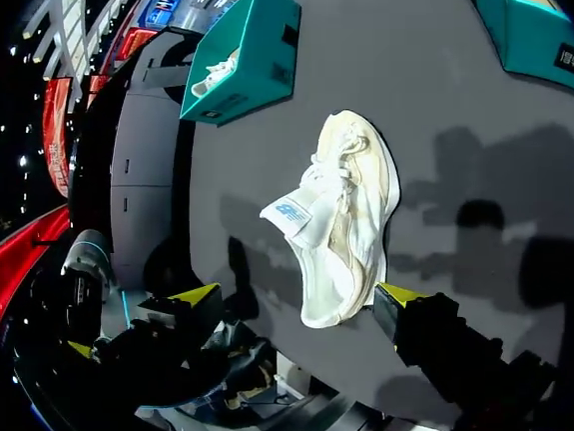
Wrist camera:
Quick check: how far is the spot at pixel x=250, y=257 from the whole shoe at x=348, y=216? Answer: That's roughly 14.6 in.
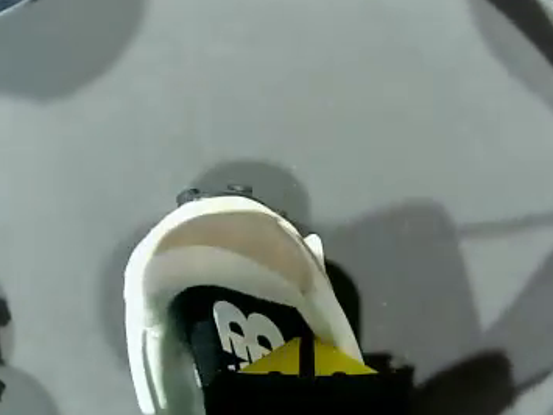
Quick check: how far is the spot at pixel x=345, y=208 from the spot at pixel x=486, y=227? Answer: That's roughly 4.0 in.
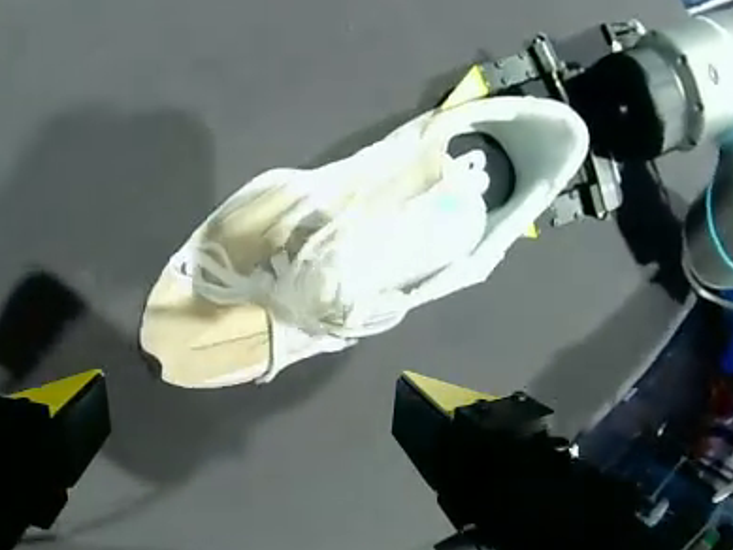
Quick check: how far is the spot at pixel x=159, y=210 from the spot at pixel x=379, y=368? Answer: That's roughly 7.8 in.
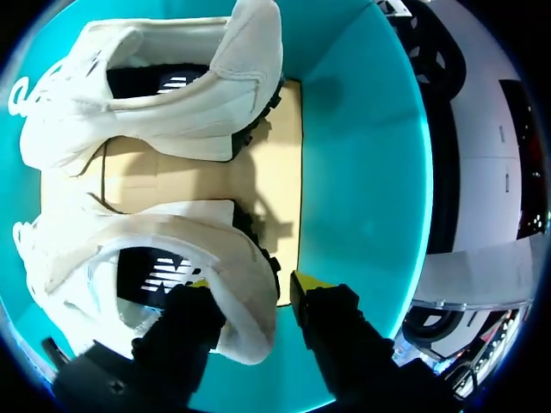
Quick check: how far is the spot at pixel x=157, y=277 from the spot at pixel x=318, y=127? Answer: That's roughly 7.3 in.
